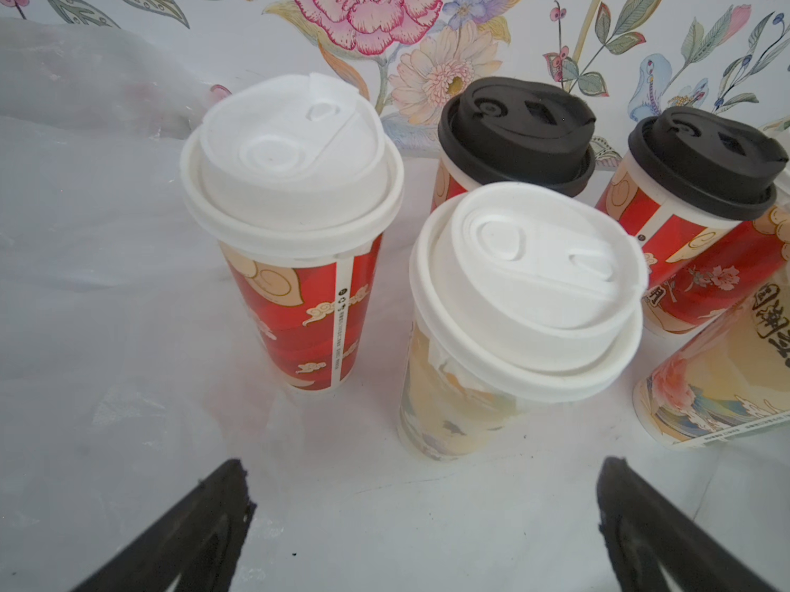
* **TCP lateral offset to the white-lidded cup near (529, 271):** right 3.5 centimeters
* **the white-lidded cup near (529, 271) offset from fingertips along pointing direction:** 4.4 centimeters
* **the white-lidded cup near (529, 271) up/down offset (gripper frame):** up 3.7 centimeters
